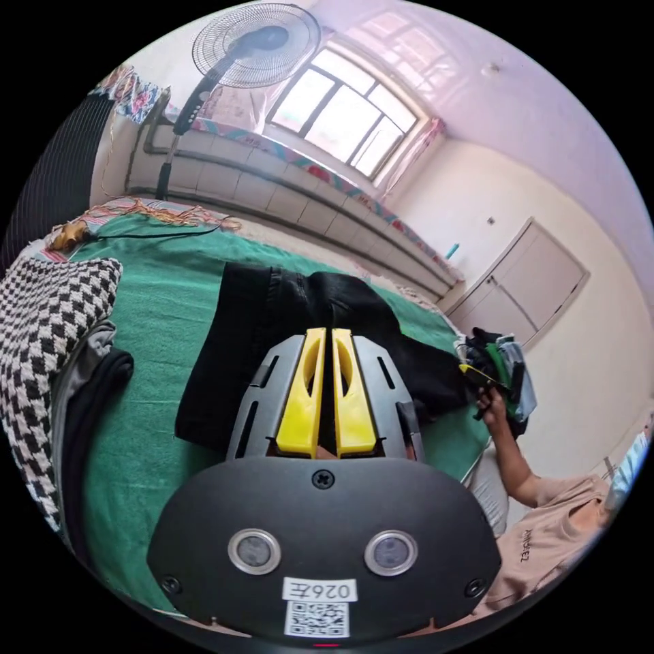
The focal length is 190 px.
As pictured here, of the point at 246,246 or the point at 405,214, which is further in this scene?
the point at 405,214

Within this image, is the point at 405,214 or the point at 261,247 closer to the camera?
the point at 261,247

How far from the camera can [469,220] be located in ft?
8.738

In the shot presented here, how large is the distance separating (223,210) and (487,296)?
3696 millimetres

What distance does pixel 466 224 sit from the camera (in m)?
2.714

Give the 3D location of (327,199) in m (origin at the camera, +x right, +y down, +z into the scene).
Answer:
(-0.019, -1.084, 1.346)

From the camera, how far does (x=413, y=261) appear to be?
7.341 ft

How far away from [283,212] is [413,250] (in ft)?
5.186

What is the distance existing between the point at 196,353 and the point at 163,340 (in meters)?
0.070

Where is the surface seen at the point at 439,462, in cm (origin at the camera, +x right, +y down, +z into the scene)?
(31.2, 37.2, 41.6)

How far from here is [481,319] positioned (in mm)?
2579

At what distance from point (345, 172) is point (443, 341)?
12.909ft

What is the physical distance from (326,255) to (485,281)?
3.094m

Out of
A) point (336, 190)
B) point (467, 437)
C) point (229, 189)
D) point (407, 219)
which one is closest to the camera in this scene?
point (467, 437)

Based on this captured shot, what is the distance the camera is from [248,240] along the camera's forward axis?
2.104ft

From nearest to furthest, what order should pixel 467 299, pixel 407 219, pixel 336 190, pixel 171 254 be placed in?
pixel 171 254, pixel 336 190, pixel 467 299, pixel 407 219

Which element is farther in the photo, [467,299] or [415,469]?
[467,299]

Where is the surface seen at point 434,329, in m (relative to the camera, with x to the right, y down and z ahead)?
(0.690, -0.020, 1.155)

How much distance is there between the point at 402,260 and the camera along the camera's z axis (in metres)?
2.172

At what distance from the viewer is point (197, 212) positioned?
0.575 meters

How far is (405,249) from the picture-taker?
204.2 cm

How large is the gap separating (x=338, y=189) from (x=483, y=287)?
2852 millimetres

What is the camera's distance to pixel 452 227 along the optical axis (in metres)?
2.923
